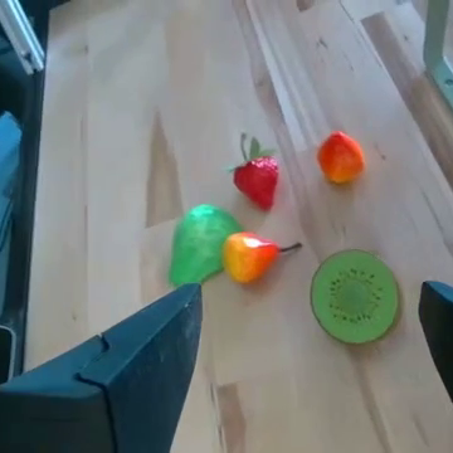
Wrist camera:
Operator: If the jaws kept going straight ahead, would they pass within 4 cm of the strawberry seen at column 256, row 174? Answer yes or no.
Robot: yes
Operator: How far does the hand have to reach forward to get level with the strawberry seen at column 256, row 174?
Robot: 17.2 cm
